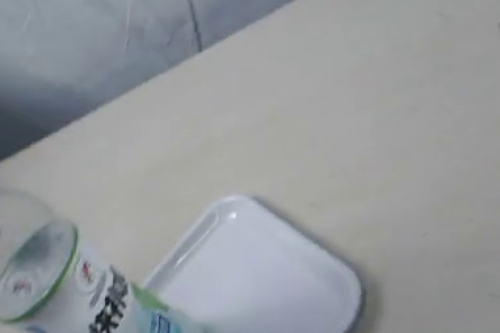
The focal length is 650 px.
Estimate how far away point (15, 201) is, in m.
0.364
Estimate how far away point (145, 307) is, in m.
0.414
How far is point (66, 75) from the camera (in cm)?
87.4
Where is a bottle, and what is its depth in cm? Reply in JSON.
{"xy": [11, 257], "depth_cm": 35.1}
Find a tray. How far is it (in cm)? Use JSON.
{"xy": [277, 296], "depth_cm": 45.5}
